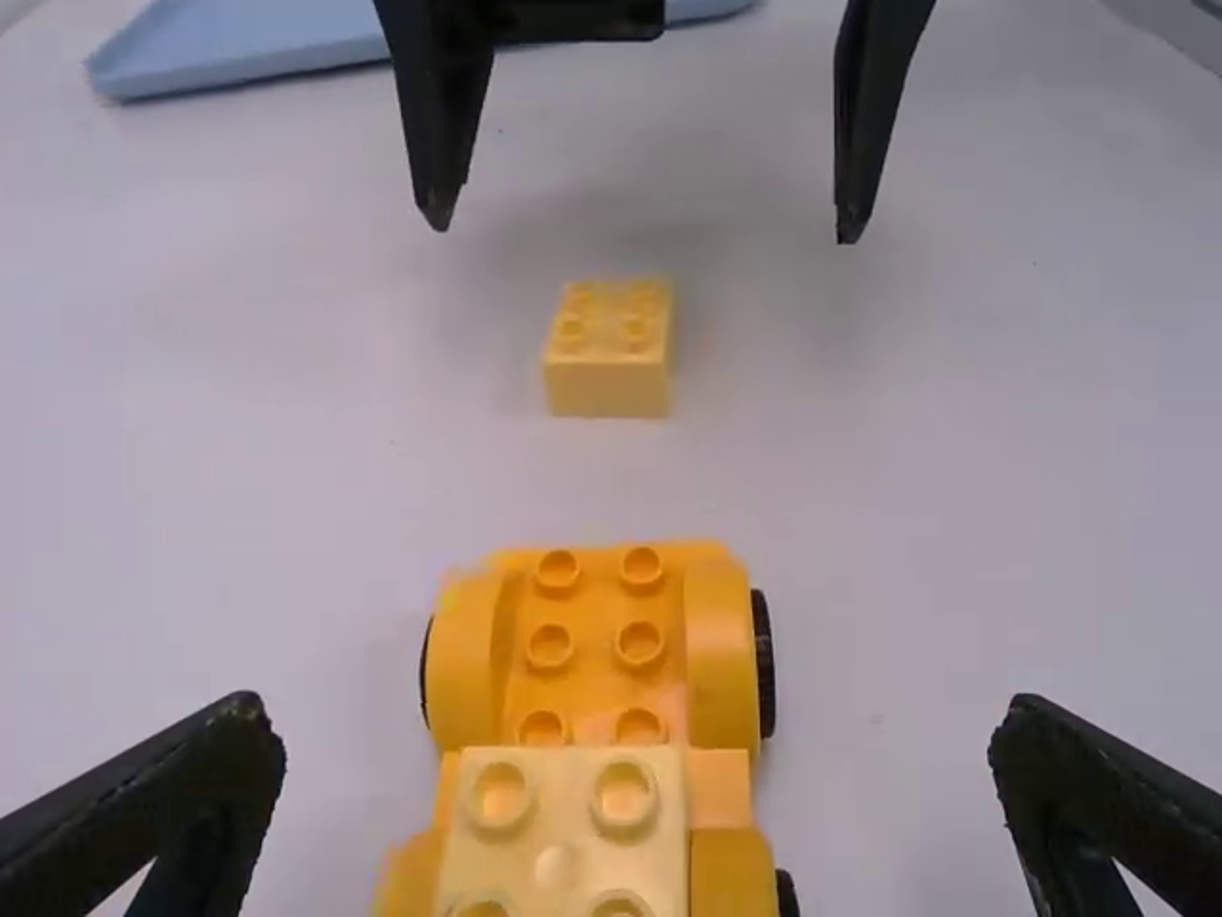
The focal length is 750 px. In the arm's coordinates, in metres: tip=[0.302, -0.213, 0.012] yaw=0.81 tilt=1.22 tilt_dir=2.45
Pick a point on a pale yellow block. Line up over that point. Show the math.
Pale yellow block: at (560, 814)
Where the gripper would land: (648, 775)
Gap right in the picture ≈ -0.011 m
Gap up in the picture ≈ -0.005 m
Picture right, in the arm's axes = (cos(yaw), sin(yaw)) = (cos(0.81), sin(0.81)) = (0.689, 0.724)
Picture up, in the arm's axes = (-sin(yaw), cos(yaw)) = (-0.724, 0.689)
Move = gap right × picture right + gap up × picture up = -0.011 × (0.689, 0.724) + (-0.005) × (-0.724, 0.689) = (-0.004, -0.011) m
New position = tip + move = (0.302, -0.213) + (-0.004, -0.011) = (0.298, -0.224) m
Length of the move = √((-0.004)² + (-0.011)²) = 0.012 m
Already lined up (within 0.02 m)? 0.012 < 0.02, so yes
